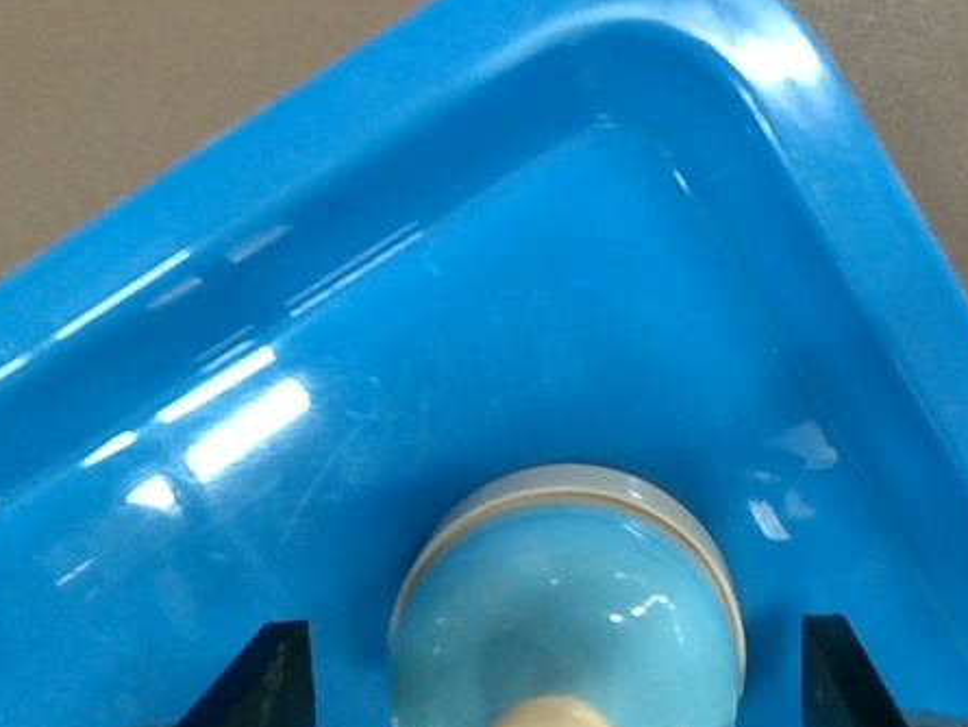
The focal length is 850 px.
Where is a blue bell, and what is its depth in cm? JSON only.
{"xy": [564, 641], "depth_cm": 12.4}
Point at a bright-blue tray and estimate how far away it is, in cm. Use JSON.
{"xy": [956, 390], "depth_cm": 12.6}
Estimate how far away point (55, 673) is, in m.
0.16
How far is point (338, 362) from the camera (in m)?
0.16
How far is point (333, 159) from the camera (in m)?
0.12
